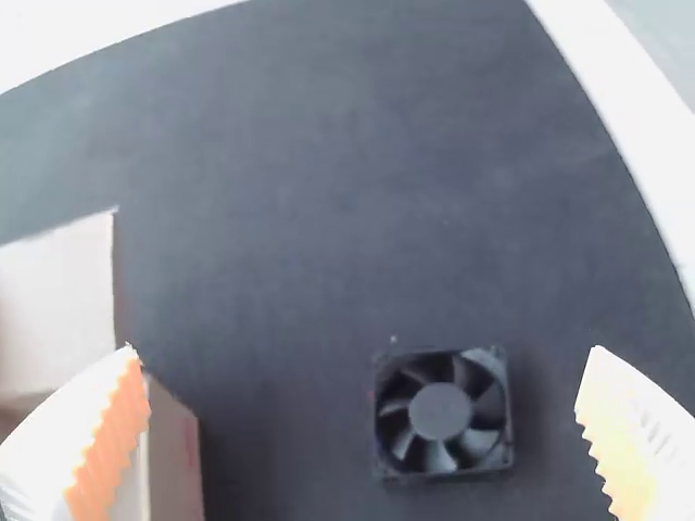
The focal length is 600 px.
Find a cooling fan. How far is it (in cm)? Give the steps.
Position in the image: (444, 413)
Endpoints: (374, 417), (510, 410)
Size in the image = √((510 - 374)² + (417 - 410)²) = 136 px
True size ≈ 9.2 cm
Distance = focal length · true size / size in the image = 600 · 9.2 / 136 = 40.6 cm
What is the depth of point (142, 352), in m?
0.501
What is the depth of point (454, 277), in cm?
48.5
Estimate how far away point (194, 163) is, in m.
0.633
